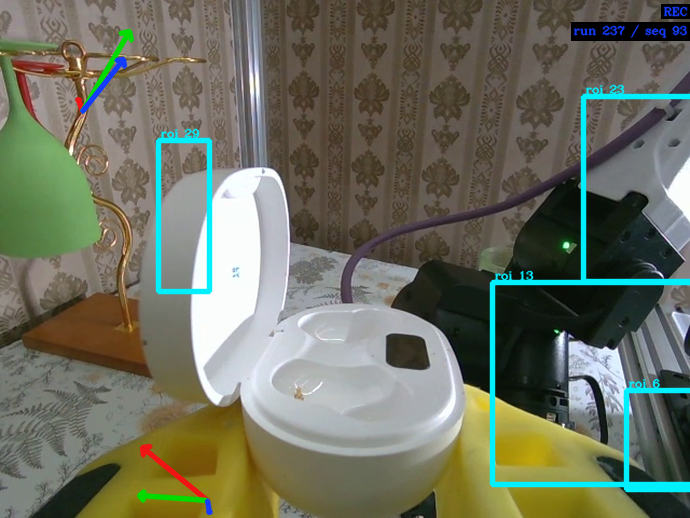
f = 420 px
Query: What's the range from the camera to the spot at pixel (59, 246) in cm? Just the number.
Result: 36
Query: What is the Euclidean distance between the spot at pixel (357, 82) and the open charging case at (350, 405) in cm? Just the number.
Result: 76
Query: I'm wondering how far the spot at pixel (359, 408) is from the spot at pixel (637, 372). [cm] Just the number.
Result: 58
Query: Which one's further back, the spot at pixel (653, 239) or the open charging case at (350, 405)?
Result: spot at pixel (653, 239)
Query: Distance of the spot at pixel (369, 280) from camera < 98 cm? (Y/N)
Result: Y.
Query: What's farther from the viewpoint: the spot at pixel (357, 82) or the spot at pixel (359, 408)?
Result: spot at pixel (357, 82)
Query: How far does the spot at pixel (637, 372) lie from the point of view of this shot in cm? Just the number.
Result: 51
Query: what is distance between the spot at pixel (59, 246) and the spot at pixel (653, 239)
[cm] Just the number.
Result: 45
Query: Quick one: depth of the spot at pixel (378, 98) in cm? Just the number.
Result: 75
